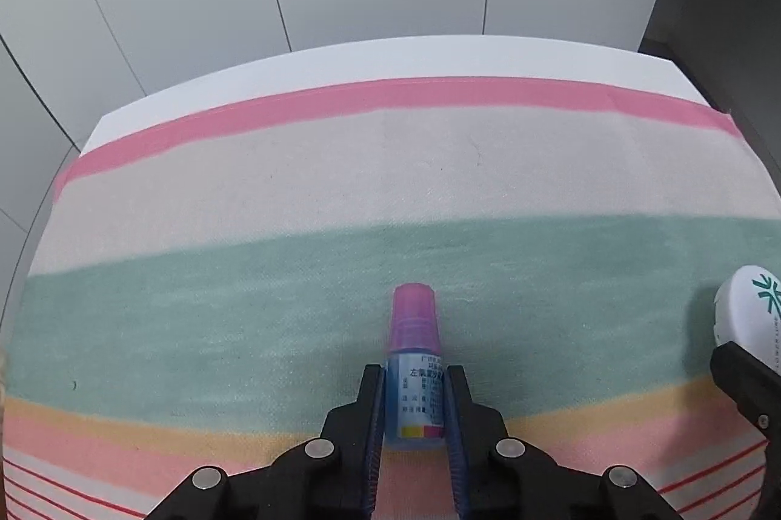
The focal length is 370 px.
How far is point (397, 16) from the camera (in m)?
0.692
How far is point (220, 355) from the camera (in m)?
0.137
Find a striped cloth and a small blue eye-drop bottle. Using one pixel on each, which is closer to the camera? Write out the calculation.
Striped cloth: at (222, 258), depth ≈ 15.6 cm
Small blue eye-drop bottle: at (413, 370), depth ≈ 11.5 cm
Depths: 11.5 < 15.6
Answer: small blue eye-drop bottle
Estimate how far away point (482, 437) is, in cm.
8.5
